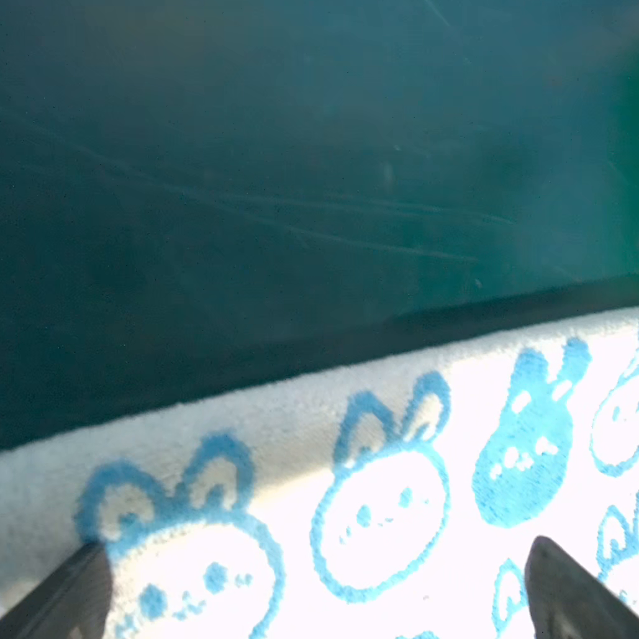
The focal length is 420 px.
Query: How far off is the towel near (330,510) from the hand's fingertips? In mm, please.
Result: About 21 millimetres
